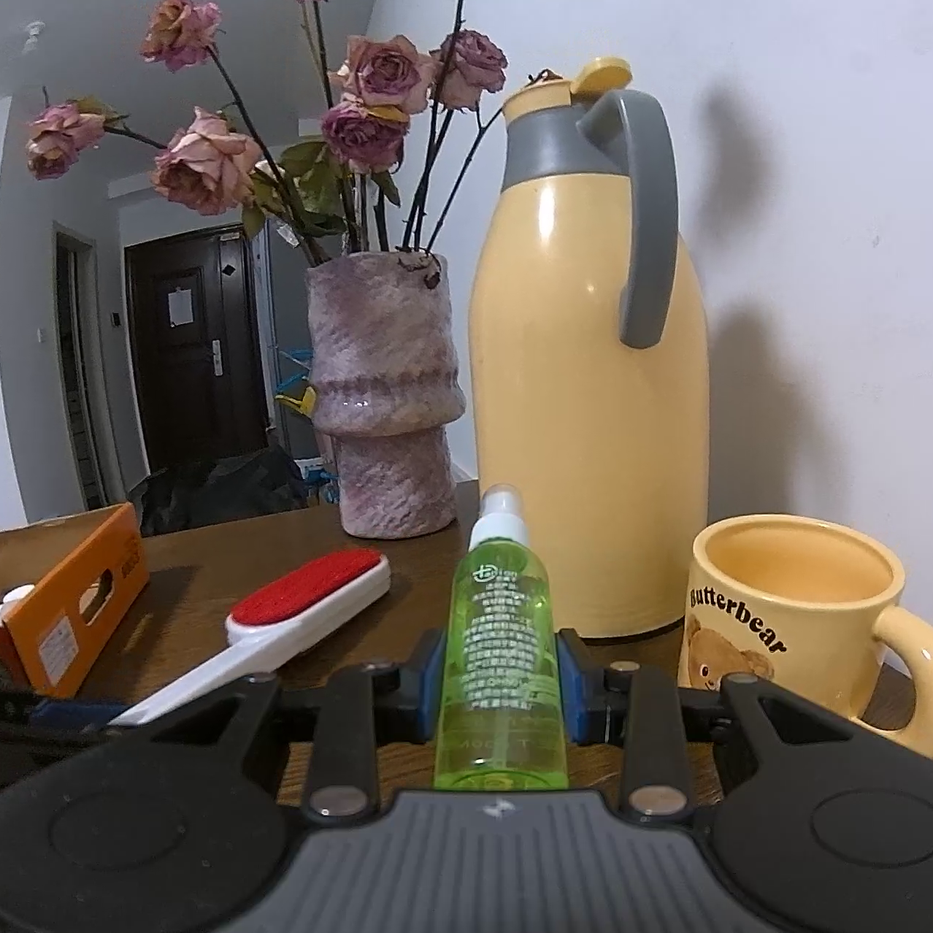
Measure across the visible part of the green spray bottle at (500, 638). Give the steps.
Real span: about 2.7 cm
Opposite edges: (448, 638), (554, 638)
Span in the image = 554 - 448 = 106 px
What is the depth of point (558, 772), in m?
0.10
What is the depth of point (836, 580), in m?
0.22
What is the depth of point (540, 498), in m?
0.28
